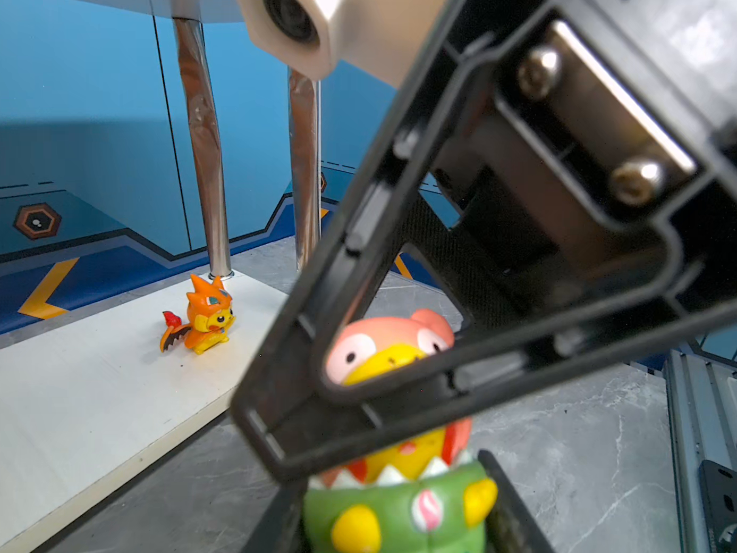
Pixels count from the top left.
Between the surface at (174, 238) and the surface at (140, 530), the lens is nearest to the surface at (140, 530).
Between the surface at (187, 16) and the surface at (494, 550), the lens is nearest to the surface at (494, 550).
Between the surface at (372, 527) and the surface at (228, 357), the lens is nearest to the surface at (372, 527).
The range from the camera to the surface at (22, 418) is 28.4cm.
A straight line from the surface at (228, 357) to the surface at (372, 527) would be 31.8cm long.
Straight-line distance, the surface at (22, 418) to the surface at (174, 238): 40.9cm.
